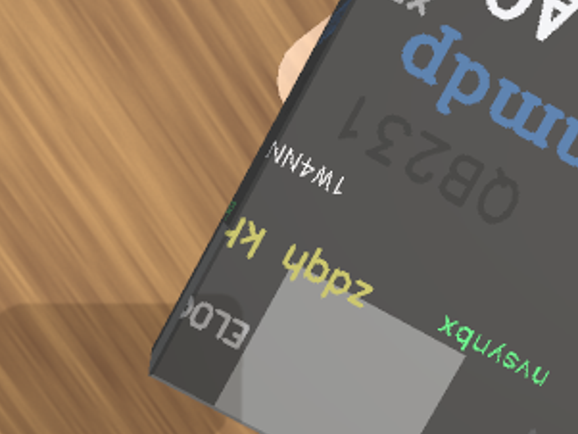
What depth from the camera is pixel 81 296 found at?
9.42 inches

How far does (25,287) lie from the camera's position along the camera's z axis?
238mm

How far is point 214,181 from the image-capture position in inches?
9.51

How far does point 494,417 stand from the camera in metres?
0.215

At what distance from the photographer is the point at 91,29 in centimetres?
23.7

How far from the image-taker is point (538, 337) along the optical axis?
21.5 cm

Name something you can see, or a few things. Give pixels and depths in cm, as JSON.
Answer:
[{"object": "box", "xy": [565, 231], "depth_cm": 21.5}]
